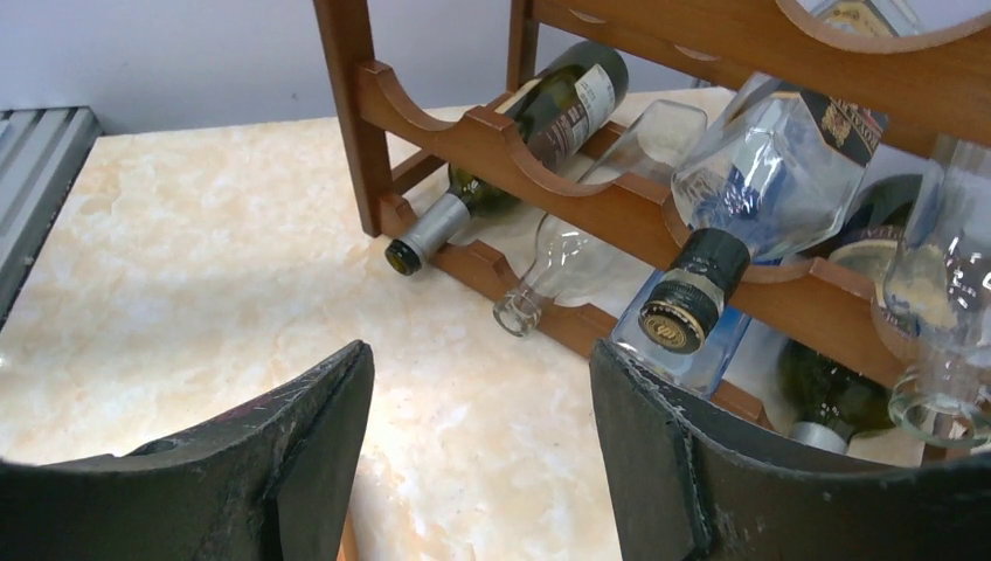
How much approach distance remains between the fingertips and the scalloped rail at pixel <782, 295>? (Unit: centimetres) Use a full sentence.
The scalloped rail at pixel <782, 295> lies ahead of the gripper tips, along the gripper axis, by 6.2 cm.
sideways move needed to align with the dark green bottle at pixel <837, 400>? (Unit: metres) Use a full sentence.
Centering the tool tip on the dark green bottle at pixel <837, 400> calls for a sideways translation of 0.197 m right.
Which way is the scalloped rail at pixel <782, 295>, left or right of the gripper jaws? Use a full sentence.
Relative to my fingers, the scalloped rail at pixel <782, 295> is on my right.
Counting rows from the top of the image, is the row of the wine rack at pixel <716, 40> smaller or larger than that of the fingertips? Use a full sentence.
The row number is smaller for the wine rack at pixel <716, 40>.
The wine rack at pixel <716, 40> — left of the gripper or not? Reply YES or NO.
NO
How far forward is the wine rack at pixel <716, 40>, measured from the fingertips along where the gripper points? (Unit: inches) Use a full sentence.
The along-axis distance from the fingertips to the wine rack at pixel <716, 40> works out to 4.0 in.
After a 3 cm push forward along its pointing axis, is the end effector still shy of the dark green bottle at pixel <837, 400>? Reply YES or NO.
YES
